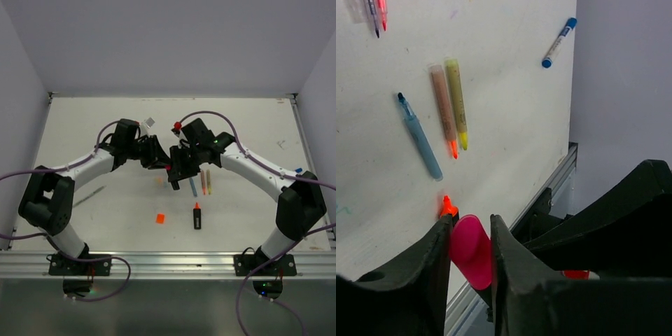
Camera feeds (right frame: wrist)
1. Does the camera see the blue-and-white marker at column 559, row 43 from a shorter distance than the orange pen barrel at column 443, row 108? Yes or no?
No
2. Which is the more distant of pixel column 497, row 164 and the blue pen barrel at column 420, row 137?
Pixel column 497, row 164
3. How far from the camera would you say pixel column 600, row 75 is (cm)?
Around 64.3 centimeters
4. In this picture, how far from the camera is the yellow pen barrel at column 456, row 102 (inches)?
Around 11.6 inches
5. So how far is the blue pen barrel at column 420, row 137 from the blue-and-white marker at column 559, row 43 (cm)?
Around 36.0 centimeters
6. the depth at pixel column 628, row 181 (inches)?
Around 5.6 inches
